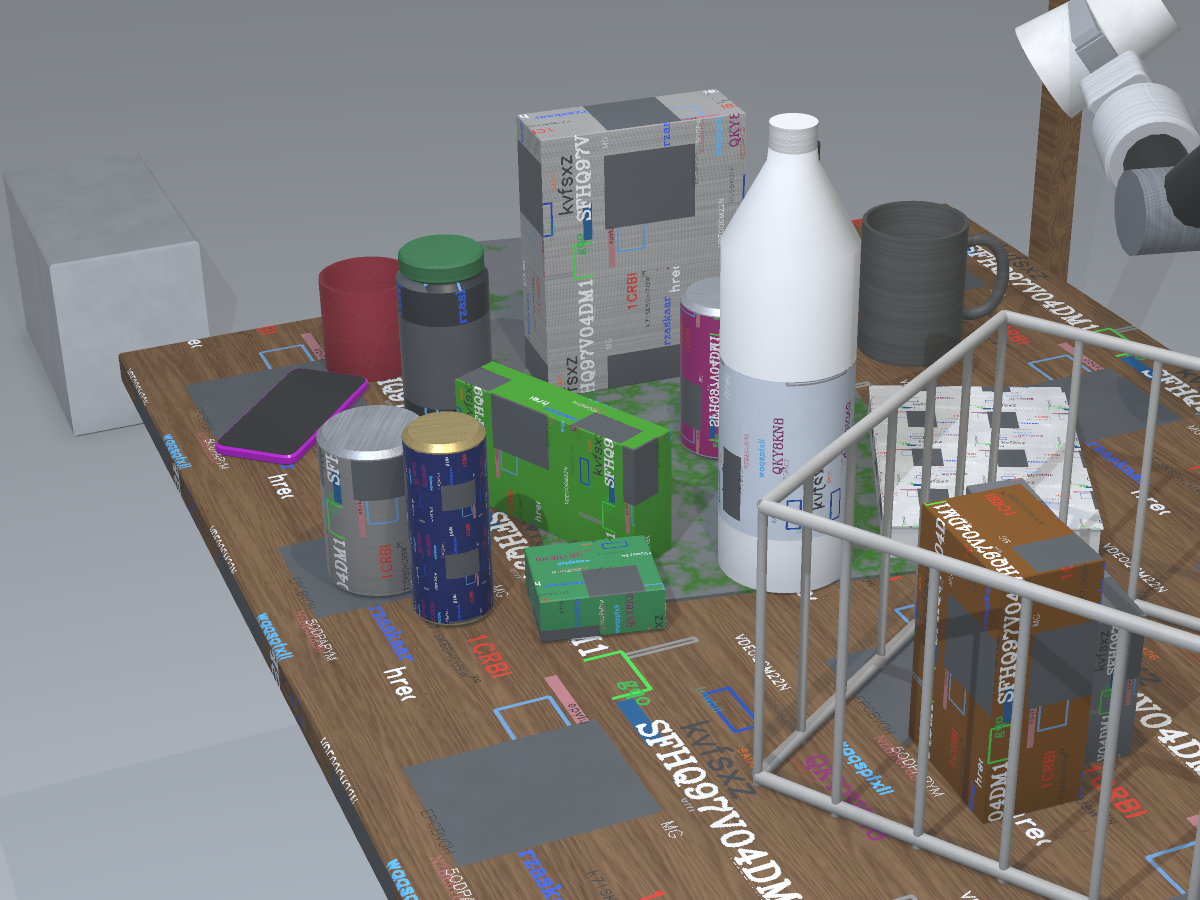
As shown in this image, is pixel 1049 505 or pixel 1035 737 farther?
pixel 1049 505

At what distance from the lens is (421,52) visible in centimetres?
507.4

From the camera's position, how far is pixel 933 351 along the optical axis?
1.741 m

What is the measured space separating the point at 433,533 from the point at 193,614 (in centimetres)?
162.3

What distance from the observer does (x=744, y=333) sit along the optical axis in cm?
136.8

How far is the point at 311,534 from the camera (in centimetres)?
152.7

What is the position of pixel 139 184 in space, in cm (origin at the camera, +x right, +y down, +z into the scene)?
(-74.7, -43.1, 354.9)

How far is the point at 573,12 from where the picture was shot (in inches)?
209.90

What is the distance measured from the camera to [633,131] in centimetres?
162.2

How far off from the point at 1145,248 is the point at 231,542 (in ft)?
2.173

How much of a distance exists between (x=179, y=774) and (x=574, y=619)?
4.429ft

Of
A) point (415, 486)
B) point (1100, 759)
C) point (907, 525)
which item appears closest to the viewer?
point (1100, 759)

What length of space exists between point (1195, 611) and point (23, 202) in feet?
8.189

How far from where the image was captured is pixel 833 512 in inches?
56.19

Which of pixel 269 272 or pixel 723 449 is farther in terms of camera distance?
pixel 269 272

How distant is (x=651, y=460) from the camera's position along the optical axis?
1.445m

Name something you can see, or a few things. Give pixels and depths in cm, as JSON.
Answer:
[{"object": "jar", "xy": [441, 318], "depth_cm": 160.8}, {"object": "box", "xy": [570, 459], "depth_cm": 147.3}]

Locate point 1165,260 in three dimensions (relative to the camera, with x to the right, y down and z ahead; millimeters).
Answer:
(1016, -340, 3929)
